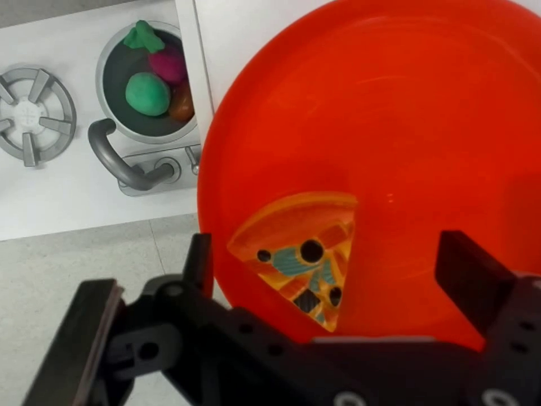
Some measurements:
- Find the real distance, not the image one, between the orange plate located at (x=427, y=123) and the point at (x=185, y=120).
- 44.8 centimetres
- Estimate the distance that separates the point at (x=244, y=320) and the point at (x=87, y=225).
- 58.6 centimetres
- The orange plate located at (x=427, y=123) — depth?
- 19.7 centimetres
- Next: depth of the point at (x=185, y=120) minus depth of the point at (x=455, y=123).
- 39.6 centimetres
